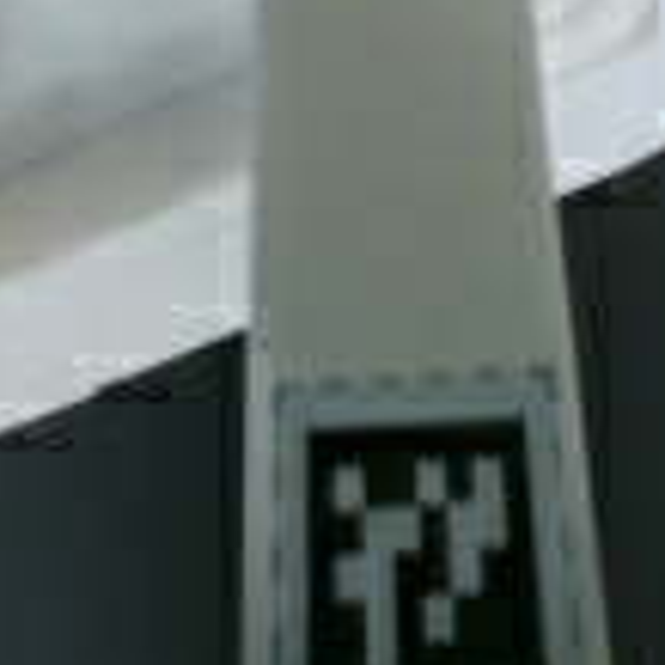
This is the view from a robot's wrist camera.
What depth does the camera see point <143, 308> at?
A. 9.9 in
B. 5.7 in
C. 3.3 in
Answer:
A.
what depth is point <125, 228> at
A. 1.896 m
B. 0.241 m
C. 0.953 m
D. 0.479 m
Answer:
B.
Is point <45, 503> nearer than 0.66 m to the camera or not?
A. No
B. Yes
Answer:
B.
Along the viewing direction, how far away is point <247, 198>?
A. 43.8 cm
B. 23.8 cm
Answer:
B.
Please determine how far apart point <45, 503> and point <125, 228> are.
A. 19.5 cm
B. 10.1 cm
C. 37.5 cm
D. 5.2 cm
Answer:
B.
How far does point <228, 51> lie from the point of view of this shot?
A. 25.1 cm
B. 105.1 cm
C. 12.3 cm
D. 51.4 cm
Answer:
A.
